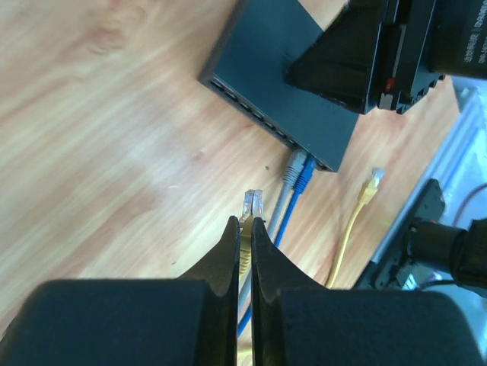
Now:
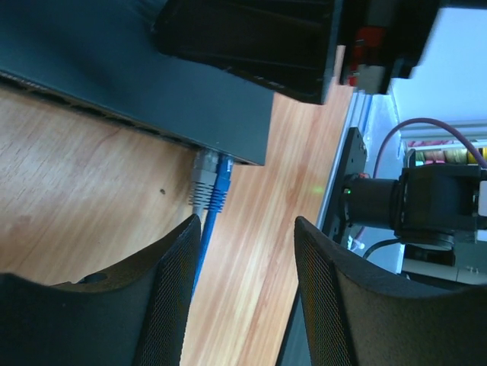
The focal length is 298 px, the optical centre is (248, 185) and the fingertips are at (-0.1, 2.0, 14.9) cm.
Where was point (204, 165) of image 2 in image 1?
[296, 158]
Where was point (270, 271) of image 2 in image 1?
[326, 264]
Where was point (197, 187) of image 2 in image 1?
[289, 170]
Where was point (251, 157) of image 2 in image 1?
[329, 162]
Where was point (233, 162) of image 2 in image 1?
[316, 164]
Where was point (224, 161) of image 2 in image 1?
[310, 159]
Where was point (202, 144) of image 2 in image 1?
[299, 143]
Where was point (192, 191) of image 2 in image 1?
[285, 172]
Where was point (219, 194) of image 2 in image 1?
[303, 180]
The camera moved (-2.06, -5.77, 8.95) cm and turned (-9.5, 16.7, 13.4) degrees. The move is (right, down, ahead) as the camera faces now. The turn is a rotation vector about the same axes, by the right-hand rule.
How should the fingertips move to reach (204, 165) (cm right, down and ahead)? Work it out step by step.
In image 1: (296, 158)
Lens distortion: small
Corrected for the turn = (296, 158) rotated by (9.5, -16.7, -13.4) degrees = (195, 107)
Disparity in y = 107 - 165 = -58 px
Pixels from centre = 107 - 185 = -78 px
Depth = (focal length * move down - pixels from centre * move ahead) / disparity = (298 * (-5.77) - (-78) * 8.95) / (-58) = (-1719.46 - (-698.1)) / (-58) = -1021.36 / (-58) = 17.6 cm
Right of the camera = (x - centre x) * depth / focal length = (204 - 248) * 17.6 / 298 = -2.6 cm
Down from the camera = (y - centre y) * depth / focal length = (165 - 185) * 17.6 / 298 = -1.2 cm
From the fingertips = (right, down, depth) - fingertips = (-2.6, -1.2, 17.6) - (-0.1, 2.0, 14.9) = (-2.5, -3.2, 2.7) cm
Between the fingers? no
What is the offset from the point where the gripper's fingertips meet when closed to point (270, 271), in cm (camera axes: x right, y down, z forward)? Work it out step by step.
In image 1: (326, 264)
Lens distortion: small
Corrected for the turn = (326, 264) rotated by (9.5, -16.7, -13.4) degrees = (247, 202)
Disparity in y = 202 - 271 = -69 px
Pixels from centre = 202 - 185 = 17 px
Depth = (focal length * move down - pixels from centre * move ahead) / disparity = (298 * (-5.77) - 17 * 8.95) / (-69) = (-1719.46 - 152.15) / (-69) = -1871.61 / (-69) = 27.1 cm
Right of the camera = (x - centre x) * depth / focal length = (270 - 248) * 27.1 / 298 = 2.0 cm
Down from the camera = (y - centre y) * depth / focal length = (271 - 185) * 27.1 / 298 = 7.8 cm
From the fingertips = (right, down, depth) - fingertips = (2.0, 7.8, 27.1) - (-0.1, 2.0, 14.9) = (2.1, 5.8, 12.2) cm
Between the fingers? no
